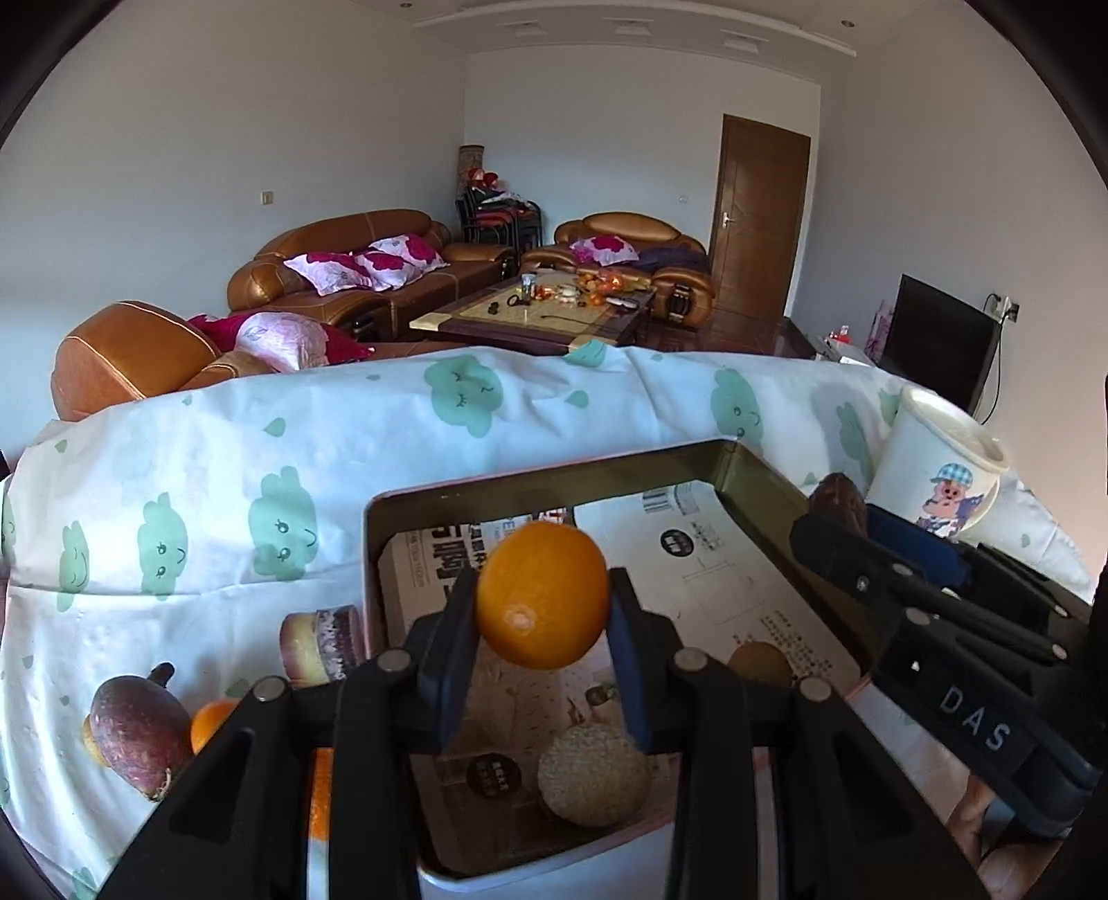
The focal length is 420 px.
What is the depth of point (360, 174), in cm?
241.3
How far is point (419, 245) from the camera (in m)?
2.633
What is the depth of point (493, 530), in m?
0.206
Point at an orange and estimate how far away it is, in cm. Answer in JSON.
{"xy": [544, 582], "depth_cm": 9.8}
